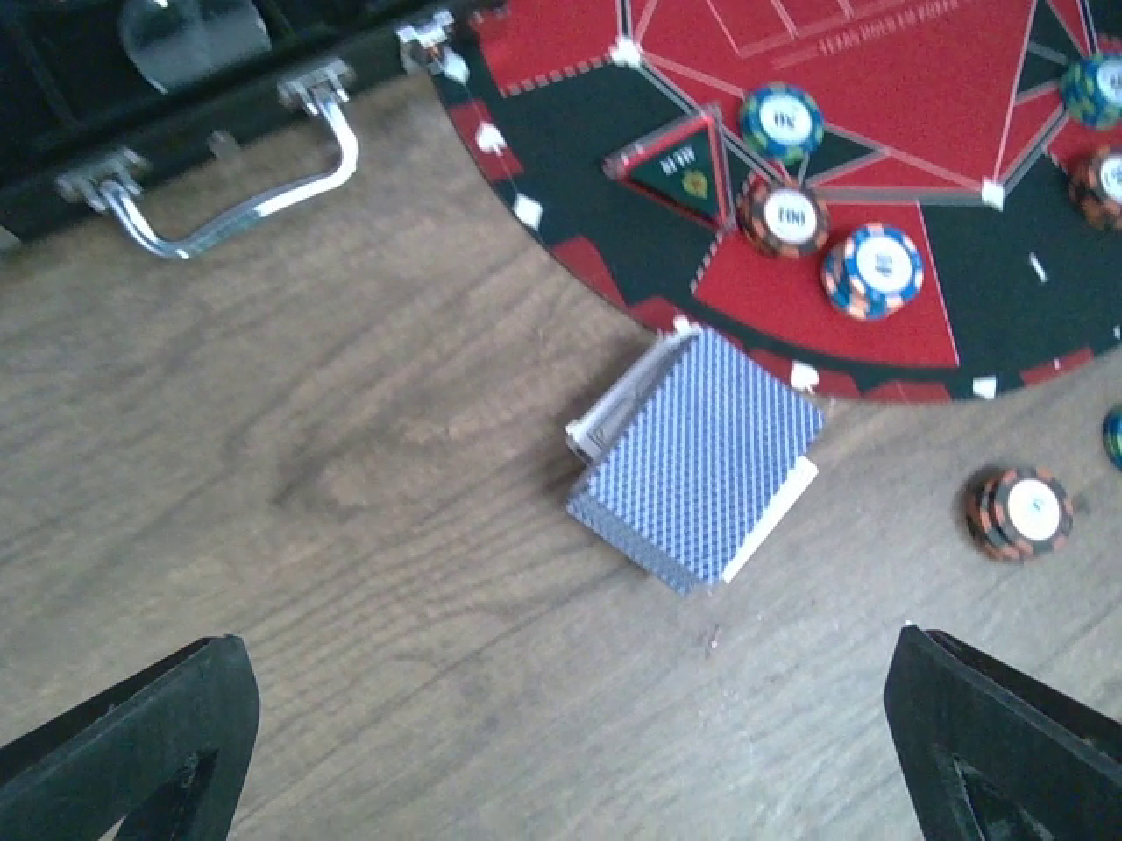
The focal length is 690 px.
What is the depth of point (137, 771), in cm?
7.2
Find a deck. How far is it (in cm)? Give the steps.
Pixel: (702, 459)
Opposite edges: (615, 548), (758, 364)
Apparent size = sqrt((758 - 615)^2 + (548 - 364)^2) = 233 px
Actual size ≈ 9.4 cm
Distance from the camera = focal length * actual size / apparent size = 690 * 9.4 / 233 = 27.8 cm
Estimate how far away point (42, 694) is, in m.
0.260
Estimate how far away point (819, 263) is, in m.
0.338
